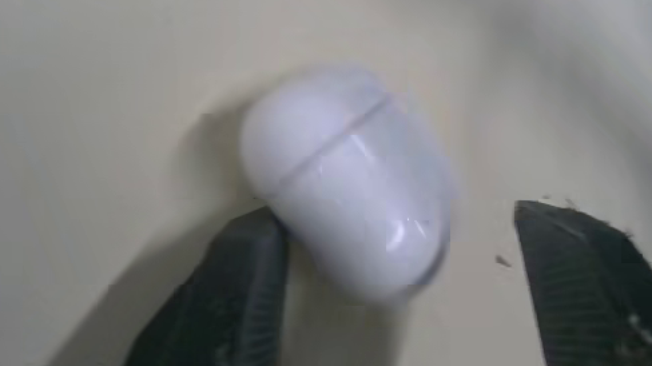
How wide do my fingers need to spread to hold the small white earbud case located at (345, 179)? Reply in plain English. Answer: The estimated width of the small white earbud case located at (345, 179) is 4.4 cm.
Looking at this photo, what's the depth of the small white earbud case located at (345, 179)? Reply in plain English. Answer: Looking through the camera, the small white earbud case located at (345, 179) is about 8.7 cm away.
